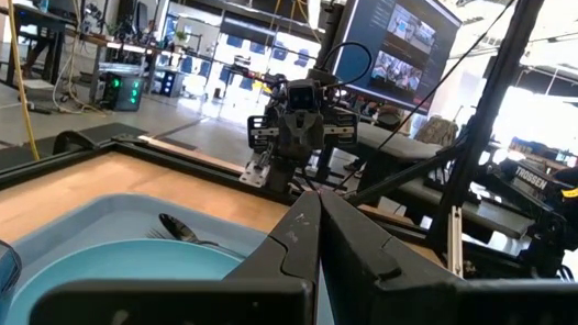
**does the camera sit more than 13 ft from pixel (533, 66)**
yes

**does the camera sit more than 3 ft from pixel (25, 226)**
no

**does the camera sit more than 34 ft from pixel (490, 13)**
no

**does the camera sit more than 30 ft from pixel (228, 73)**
no

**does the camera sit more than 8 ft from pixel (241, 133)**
yes

